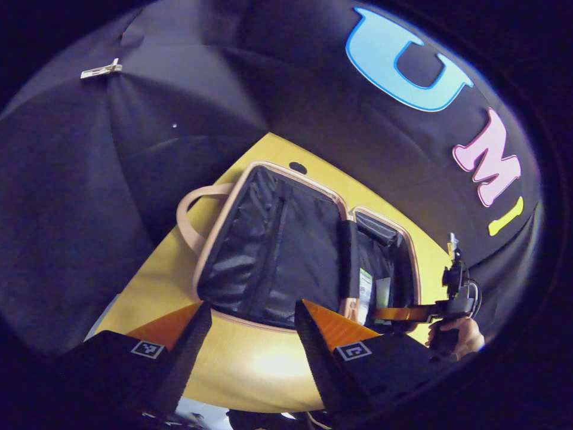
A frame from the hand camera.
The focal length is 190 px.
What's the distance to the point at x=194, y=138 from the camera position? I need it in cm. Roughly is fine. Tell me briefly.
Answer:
The camera is separated from the point at x=194, y=138 by 45 centimeters.
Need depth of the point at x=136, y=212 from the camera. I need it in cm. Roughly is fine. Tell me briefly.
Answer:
From the viewpoint of this photo, the point at x=136, y=212 is 45 centimeters away.
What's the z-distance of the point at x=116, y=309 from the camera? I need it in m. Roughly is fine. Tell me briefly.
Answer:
The range from the camera to the point at x=116, y=309 is 0.16 meters.
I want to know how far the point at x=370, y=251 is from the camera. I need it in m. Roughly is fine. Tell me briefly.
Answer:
The distance from the camera to the point at x=370, y=251 is 0.44 meters.
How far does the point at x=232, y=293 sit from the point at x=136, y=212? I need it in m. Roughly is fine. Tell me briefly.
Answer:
The distance of the point at x=136, y=212 from the point at x=232, y=293 is about 0.47 meters.
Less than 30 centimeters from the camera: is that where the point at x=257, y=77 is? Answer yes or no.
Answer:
no
